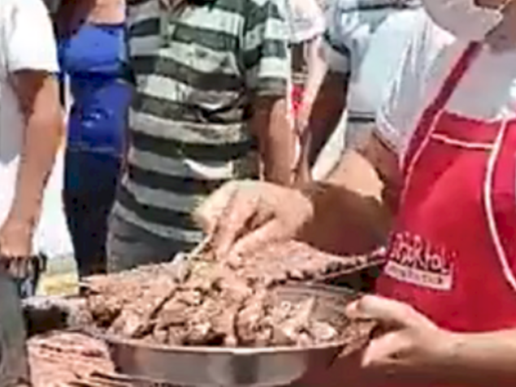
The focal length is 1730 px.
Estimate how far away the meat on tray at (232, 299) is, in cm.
203.1
